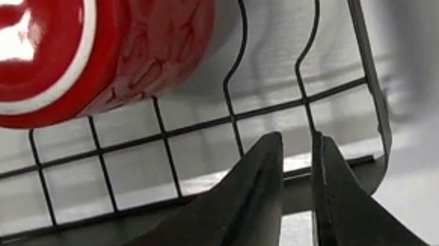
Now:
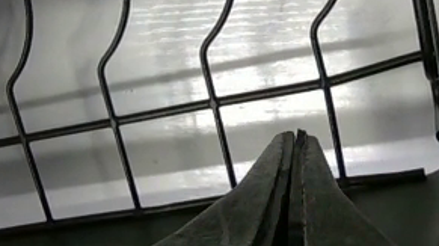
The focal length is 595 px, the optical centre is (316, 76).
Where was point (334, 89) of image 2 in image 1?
[311, 105]
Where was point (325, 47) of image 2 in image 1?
[304, 80]
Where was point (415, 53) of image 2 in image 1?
[362, 78]
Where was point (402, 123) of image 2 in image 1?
[354, 127]
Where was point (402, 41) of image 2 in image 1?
[353, 72]
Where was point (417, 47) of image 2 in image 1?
[362, 74]
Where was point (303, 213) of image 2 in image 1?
on the gripper
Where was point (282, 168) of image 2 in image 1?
on the gripper
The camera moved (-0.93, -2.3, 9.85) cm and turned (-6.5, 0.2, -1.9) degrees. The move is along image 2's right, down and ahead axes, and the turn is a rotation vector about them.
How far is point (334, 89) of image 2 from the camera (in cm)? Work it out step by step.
In image 1: (311, 105)
Lens distortion: small
Without the rotation = (311, 105) rotated by (6.5, -0.2, 1.9) degrees = (309, 37)
Disparity in y = 37 - 89 = -52 px
Pixels from centre = 37 - 76 = -39 px
Depth = (focal length * move down - pixels from centre * move ahead) / disparity = (595 * (-2.3) - (-39) * 9.85) / (-52) = (-1368.5 - (-384.15)) / (-52) = -984.35 / (-52) = 18.9 cm
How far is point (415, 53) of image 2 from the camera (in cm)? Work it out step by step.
In image 1: (362, 78)
Lens distortion: small
Without the rotation = (362, 78) rotated by (6.5, -0.2, 1.9) degrees = (361, 12)
Disparity in x = 361 - 415 = -54 px
Pixels from centre = 361 - 316 = 45 px
Depth = (focal length * move right - pixels from centre * move ahead) / disparity = (595 * (-0.93) - 45 * 9.85) / (-54) = (-553.35 - 443.25) / (-54) = -996.6 / (-54) = 18.5 cm
